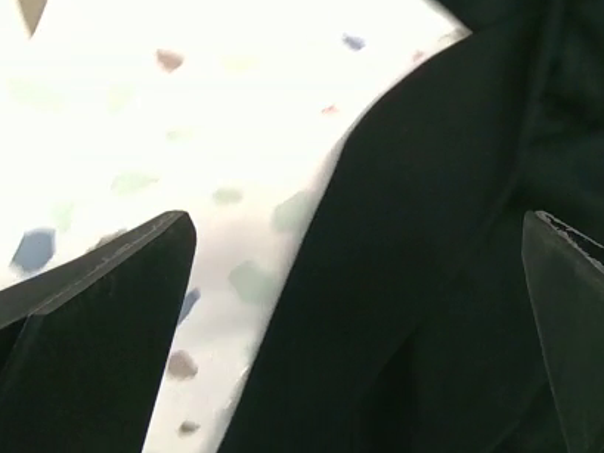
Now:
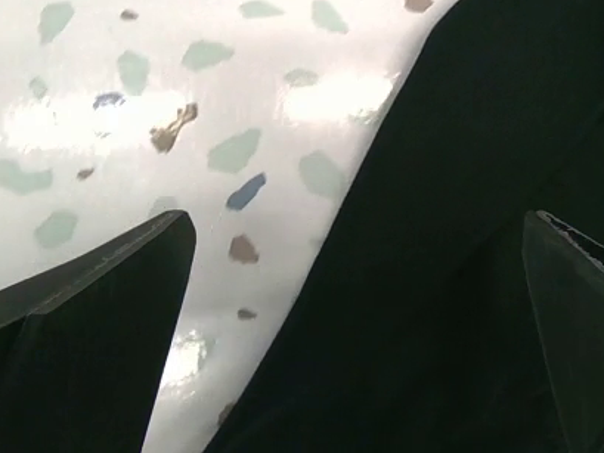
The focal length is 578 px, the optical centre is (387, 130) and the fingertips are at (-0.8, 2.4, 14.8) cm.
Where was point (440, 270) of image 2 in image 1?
[370, 363]
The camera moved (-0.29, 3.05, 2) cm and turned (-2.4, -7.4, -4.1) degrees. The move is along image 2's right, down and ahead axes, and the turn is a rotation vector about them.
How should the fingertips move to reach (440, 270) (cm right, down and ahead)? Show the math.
Same point in image 1: (370, 363)
Lens distortion: small
With the camera's turn undone = (370, 363) rotated by (2.4, 7.4, 4.1) degrees = (429, 337)
Disparity in y = 337 - 270 = 67 px
Pixels from centre = 337 - 130 = 207 px
Depth = (focal length × move down - pixels from centre × move ahead) / disparity = (578 × 3.05 - 207 × 2) / 67 = (1762.9 - 414) / 67 = 1348.9 / 67 = 20.1 cm
Right of the camera = (x - centre x) × depth / focal length = (440 - 387) × 20.1 / 578 = 1.8 cm
Down from the camera = (y - centre y) × depth / focal length = (270 - 130) × 20.1 / 578 = 4.9 cm
Offset = (right, down, depth) - fingertips = (1.8, 4.9, 20.1) - (-0.8, 2.4, 14.8) = (2.6, 2.5, 5.3) cm
Would the fingertips close on that exact spot? no
